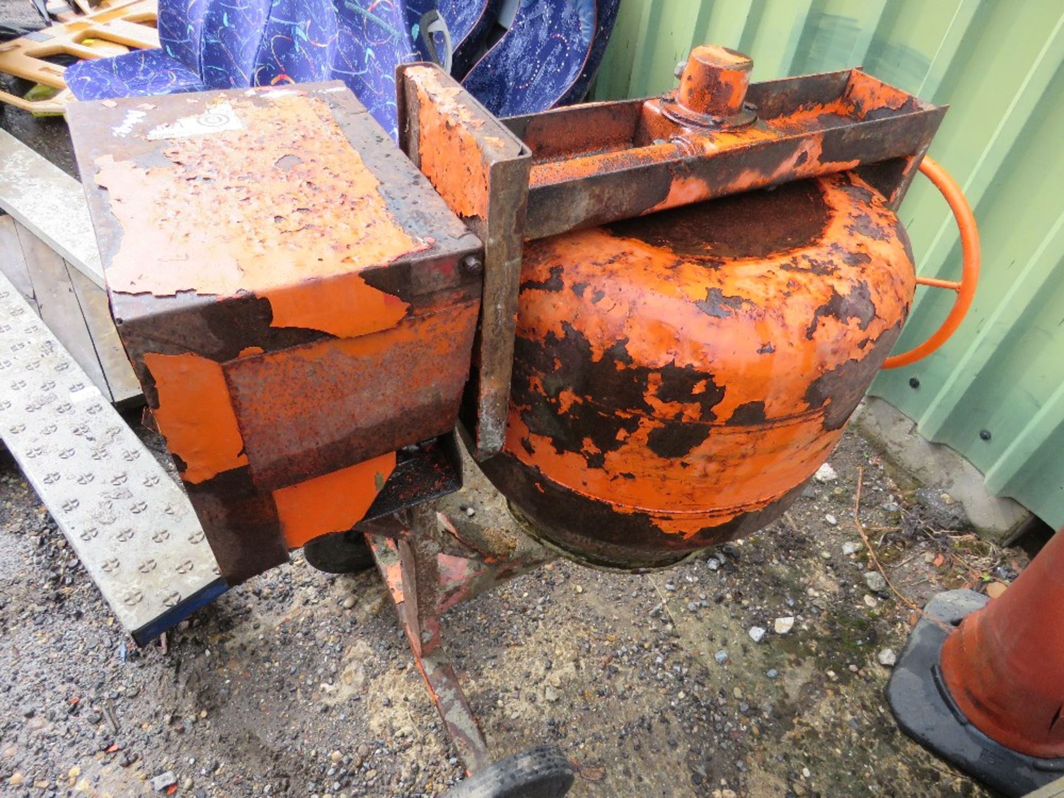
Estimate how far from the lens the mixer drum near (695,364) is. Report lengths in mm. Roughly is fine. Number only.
946

